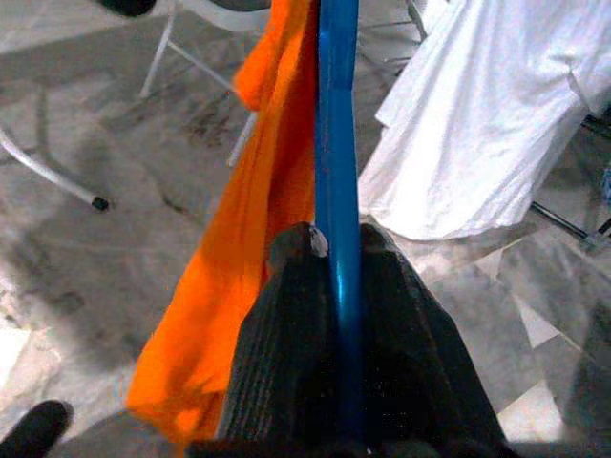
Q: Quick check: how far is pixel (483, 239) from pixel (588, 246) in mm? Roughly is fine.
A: 315 millimetres.
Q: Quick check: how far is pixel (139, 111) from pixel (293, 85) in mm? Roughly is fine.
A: 1163 millimetres.
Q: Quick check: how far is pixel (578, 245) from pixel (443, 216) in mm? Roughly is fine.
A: 503 millimetres.
